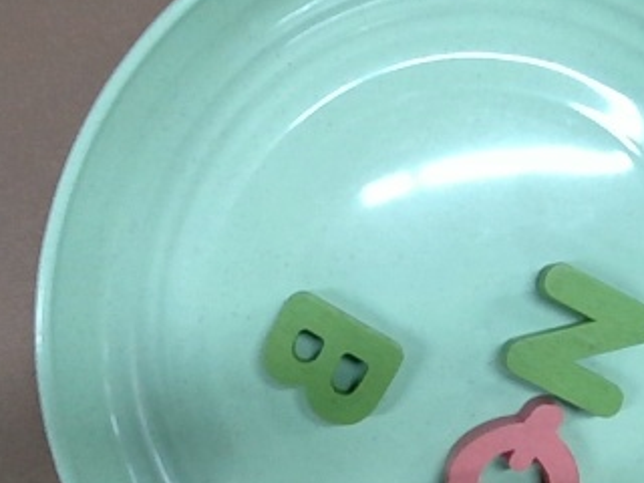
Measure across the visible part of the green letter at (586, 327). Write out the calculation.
Physical size ≈ 2.9 cm
Endpoints: (551, 394), (608, 287)
Apparent size = sqrt((608 - 551)^2 + (394 - 287)^2) = 121 px
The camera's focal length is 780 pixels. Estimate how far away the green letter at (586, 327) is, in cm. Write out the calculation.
Distance = focal length * physical size / apparent size = 780 * 2.9 / 121 = 18.7 cm
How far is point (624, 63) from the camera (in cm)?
18.5
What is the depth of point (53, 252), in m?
0.17
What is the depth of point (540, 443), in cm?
18.9
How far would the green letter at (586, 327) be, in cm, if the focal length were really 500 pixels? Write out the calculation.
Distance = focal length * physical size / apparent size = 500 * 2.9 / 121 = 12.0 cm
